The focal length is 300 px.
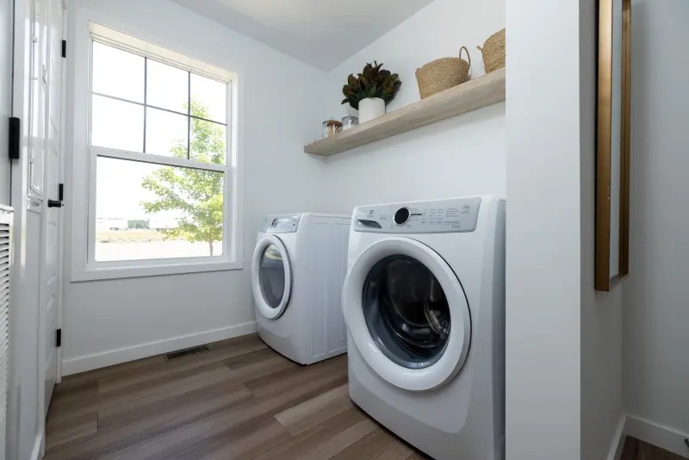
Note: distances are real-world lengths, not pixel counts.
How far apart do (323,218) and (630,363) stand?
1557 mm

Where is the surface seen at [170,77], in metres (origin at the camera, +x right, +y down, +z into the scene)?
(-1.23, -1.08, 2.12)

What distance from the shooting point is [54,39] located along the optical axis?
1303 millimetres

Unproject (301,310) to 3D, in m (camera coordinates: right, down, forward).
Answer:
(-0.25, 0.47, 1.76)

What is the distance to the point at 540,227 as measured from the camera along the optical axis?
0.77 metres

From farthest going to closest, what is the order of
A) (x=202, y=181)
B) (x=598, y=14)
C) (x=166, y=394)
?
(x=202, y=181)
(x=166, y=394)
(x=598, y=14)

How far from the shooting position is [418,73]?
1.77 metres

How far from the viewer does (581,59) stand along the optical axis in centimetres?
73

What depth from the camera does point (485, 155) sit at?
1.72 m

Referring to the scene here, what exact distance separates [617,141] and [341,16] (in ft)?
6.14

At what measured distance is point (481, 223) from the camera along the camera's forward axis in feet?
3.09

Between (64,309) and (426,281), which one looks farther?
(64,309)

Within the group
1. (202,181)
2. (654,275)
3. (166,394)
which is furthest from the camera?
(202,181)

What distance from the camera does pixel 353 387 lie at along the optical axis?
4.44 feet

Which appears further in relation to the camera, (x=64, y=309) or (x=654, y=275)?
(x=64, y=309)

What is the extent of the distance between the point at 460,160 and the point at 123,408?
2152 millimetres

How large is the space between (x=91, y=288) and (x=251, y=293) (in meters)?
0.96

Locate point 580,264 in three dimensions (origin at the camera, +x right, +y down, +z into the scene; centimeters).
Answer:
(56, 8, 71)

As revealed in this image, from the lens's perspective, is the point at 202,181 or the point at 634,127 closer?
the point at 634,127

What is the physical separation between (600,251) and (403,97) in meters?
1.71

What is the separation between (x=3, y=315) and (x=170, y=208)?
5.03 ft

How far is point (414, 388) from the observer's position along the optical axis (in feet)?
3.42

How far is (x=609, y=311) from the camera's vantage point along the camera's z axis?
100 centimetres
